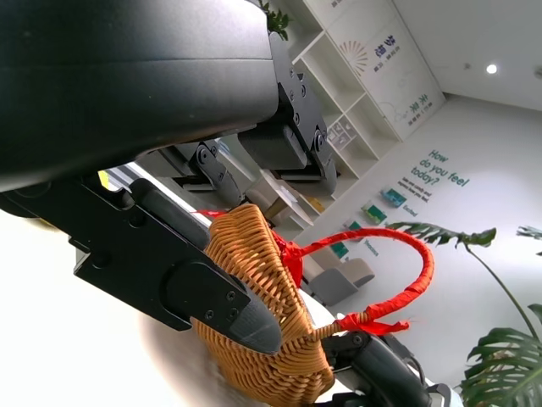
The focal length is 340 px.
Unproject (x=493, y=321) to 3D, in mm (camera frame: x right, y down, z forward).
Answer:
(1613, 877, 2461)

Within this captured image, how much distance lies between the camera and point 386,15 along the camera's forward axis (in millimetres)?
3534

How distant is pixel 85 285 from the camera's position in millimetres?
280

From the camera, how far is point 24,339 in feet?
0.684

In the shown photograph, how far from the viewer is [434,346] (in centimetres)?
262.2

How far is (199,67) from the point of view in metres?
0.072

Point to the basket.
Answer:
[292, 366]

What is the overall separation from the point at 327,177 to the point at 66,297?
0.229 meters

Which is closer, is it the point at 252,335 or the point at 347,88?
the point at 252,335

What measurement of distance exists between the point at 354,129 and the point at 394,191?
966 millimetres

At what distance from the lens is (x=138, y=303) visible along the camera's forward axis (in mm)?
90

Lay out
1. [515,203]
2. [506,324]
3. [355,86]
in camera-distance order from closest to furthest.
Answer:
[506,324] < [515,203] < [355,86]

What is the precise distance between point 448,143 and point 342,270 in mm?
1832

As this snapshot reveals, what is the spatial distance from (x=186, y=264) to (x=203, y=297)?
0.041ft

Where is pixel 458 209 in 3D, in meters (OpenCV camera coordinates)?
(1.723, 0.053, 3.141)

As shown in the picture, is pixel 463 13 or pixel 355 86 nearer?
pixel 463 13

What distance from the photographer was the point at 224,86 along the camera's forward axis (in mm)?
79

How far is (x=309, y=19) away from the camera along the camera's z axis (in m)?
3.554
